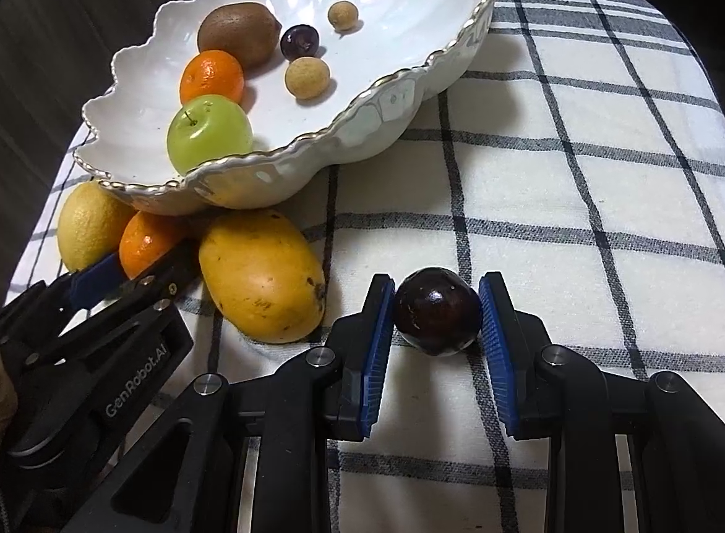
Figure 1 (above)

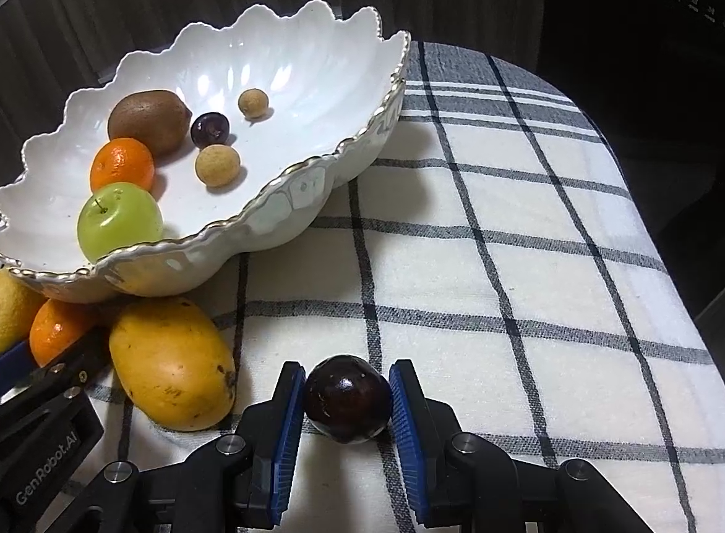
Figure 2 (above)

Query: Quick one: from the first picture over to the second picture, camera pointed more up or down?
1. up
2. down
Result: 1
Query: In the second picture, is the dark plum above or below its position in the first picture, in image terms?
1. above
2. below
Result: 2
